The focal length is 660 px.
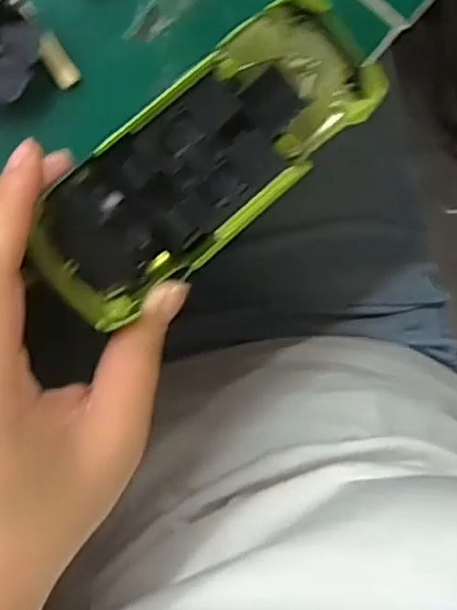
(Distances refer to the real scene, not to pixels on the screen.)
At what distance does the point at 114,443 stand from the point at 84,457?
11 mm

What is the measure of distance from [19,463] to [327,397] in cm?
20.4

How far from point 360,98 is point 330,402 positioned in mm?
183

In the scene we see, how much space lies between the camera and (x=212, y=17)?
240 mm

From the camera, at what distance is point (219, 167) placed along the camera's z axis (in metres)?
0.223

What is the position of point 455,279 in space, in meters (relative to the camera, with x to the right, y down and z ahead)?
(0.348, -0.050, 1.082)

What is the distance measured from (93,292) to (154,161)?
0.052 metres

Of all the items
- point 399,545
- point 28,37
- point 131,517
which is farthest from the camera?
point 131,517

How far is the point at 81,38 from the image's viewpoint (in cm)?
23.3

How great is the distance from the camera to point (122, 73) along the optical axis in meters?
0.238

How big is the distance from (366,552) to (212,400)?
0.116 meters

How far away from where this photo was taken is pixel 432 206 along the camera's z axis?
3.570ft

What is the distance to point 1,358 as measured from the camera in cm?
19.3

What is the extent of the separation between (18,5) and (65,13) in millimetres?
21

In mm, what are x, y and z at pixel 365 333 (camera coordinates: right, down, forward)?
(84, 14, 439)

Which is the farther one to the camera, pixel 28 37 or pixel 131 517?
pixel 131 517

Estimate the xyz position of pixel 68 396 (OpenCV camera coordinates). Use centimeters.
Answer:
(-5.3, 2.8, 22.1)

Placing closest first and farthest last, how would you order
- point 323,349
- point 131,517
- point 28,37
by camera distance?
point 28,37 → point 131,517 → point 323,349

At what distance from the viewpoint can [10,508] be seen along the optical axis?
20.5 cm

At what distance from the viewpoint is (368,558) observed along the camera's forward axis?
0.875ft

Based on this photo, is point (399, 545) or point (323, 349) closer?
point (399, 545)

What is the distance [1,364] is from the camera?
7.59 inches
